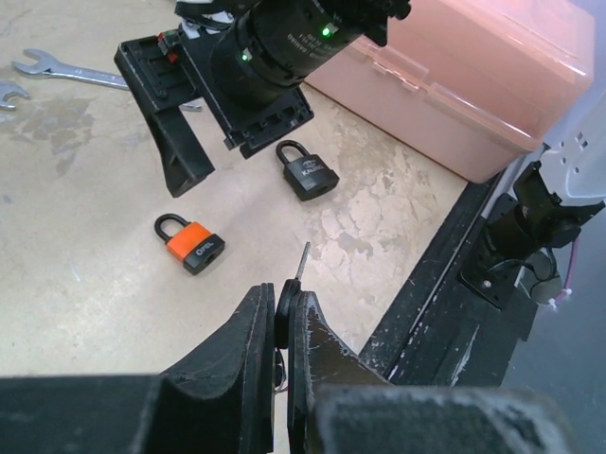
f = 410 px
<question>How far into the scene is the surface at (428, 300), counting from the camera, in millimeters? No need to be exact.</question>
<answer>approximately 489mm</answer>
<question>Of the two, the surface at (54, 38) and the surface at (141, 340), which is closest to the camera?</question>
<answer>the surface at (141, 340)</answer>
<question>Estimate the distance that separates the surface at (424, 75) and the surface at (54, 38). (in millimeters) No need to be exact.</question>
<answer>approximately 480mm</answer>
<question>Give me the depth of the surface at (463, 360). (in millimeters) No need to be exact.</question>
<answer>approximately 451mm</answer>
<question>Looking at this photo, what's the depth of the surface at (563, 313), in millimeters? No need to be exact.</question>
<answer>approximately 535mm</answer>
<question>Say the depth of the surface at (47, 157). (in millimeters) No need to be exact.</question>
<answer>approximately 439mm</answer>
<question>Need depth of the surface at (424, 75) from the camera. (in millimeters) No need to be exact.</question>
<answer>approximately 514mm</answer>
